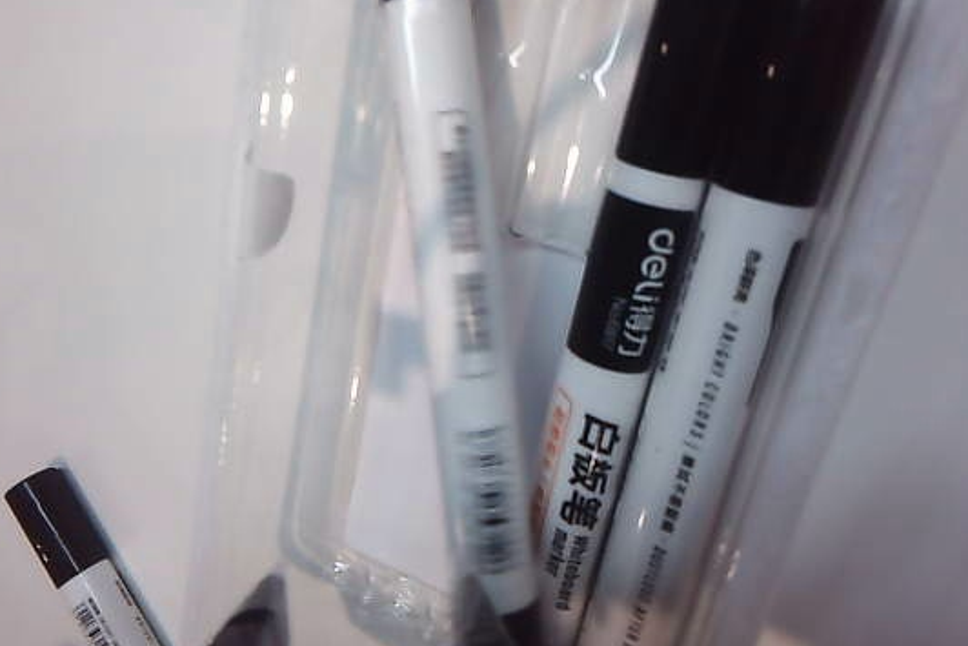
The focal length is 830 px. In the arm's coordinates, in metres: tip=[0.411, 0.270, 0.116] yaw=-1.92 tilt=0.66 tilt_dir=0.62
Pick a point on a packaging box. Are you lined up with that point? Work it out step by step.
Packaging box: at (312, 59)
Going straight down, the gripper lands at: (557, 434)
Error right in the picture ≈ -0.065 m
Error up in the picture ≈ 0.061 m
Picture right, in the arm's axes = (cos(yaw), sin(yaw)) = (cos(-1.92), sin(-1.92)) = (-0.342, -0.940)
Picture up, in the arm's axes = (-sin(yaw), cos(yaw)) = (0.940, -0.342)
Move = error right * picture right + error up * picture up = -0.065 * (-0.342, -0.940) + 0.061 * (0.940, -0.342) = (0.080, 0.040) m
Goal = tip + move = (0.411, 0.270) + (0.080, 0.040) = (0.491, 0.310) m
Distance to move = sqrt(0.080^2 + 0.040^2) = 0.089 m
Lined up (within 0.02 m)? 0.089 >= 0.02, so no
